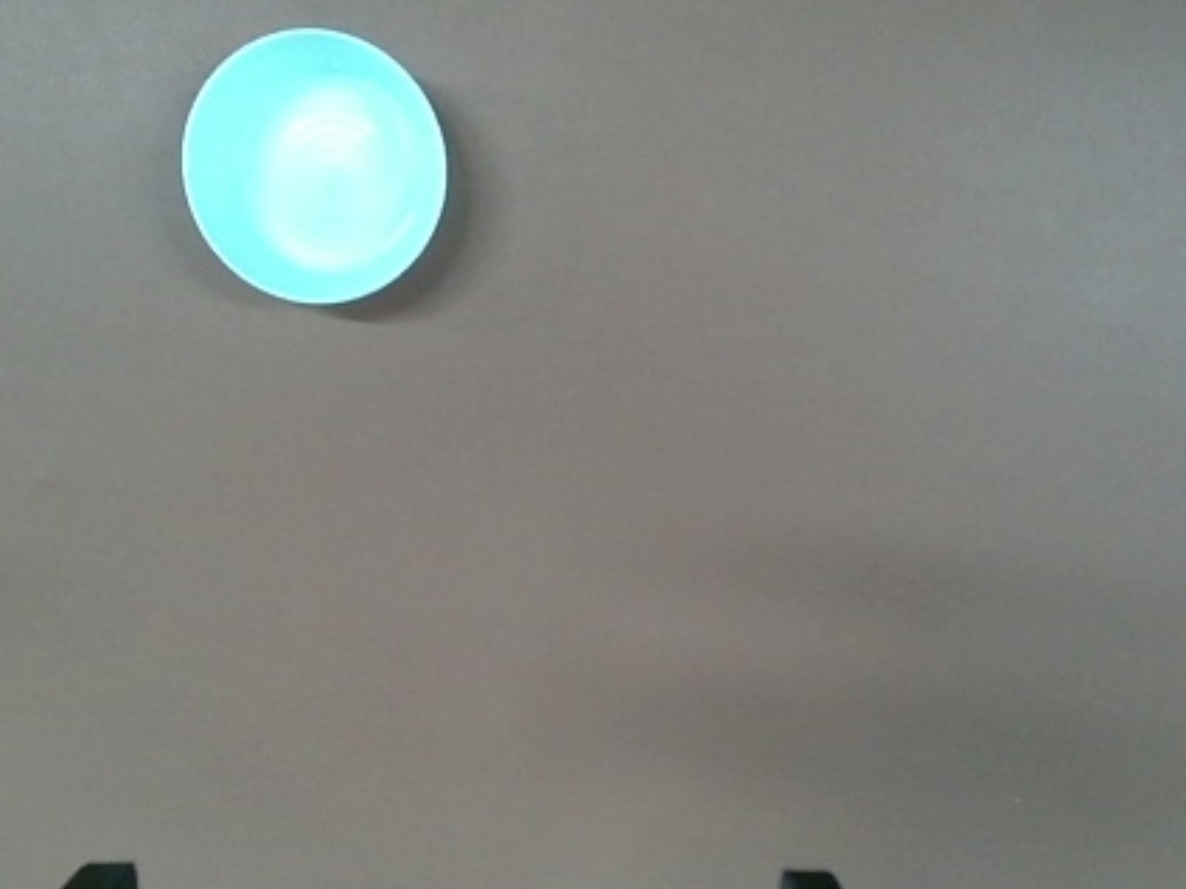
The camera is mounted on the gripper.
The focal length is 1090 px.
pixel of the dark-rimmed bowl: not in frame
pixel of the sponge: not in the image
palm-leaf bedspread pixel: not found
width of the blue bowl in scene: 12.1 cm
